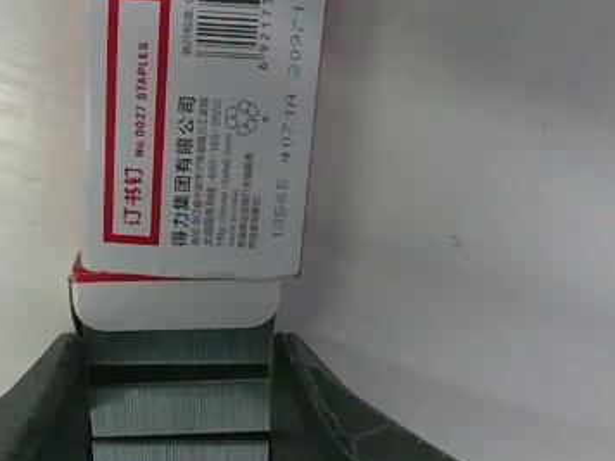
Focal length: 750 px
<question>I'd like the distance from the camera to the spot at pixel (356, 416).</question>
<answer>0.100 m</answer>
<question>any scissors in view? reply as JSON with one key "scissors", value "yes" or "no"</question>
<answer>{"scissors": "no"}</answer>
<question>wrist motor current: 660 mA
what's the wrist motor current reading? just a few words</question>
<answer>660 mA</answer>
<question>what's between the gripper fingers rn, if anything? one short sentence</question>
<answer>The dark fingers are on either side of the grey staple strips at the open end of the box.</answer>
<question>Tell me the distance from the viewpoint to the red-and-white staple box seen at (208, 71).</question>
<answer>0.120 m</answer>
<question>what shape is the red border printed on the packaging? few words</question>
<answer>a long, narrow rectangle</answer>
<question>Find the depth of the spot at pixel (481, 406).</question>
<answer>0.167 m</answer>
